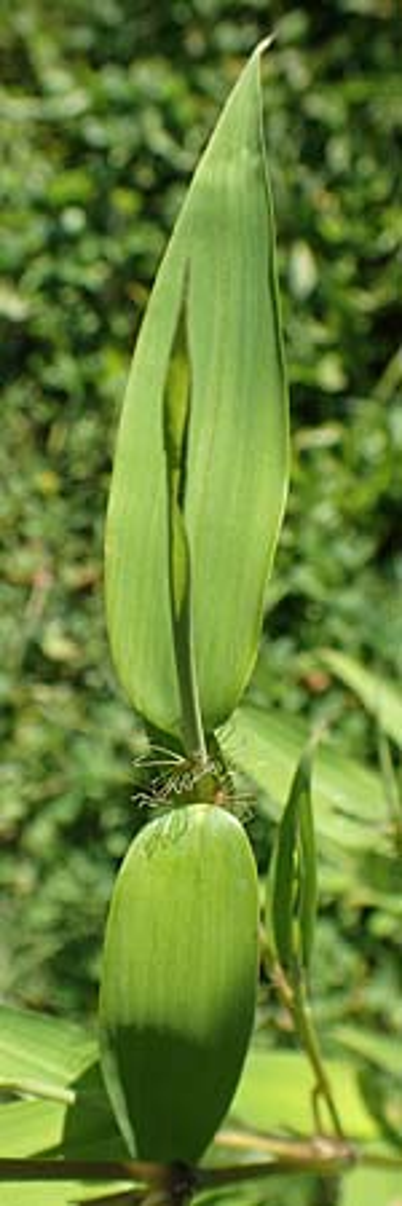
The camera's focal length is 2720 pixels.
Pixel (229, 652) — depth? 32.0cm from the camera.
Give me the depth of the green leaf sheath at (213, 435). Its depth is about 31.8cm.
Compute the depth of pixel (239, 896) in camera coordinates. I'd estimate 31.2cm.
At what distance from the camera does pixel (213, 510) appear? It's roughly 31.8cm from the lens.
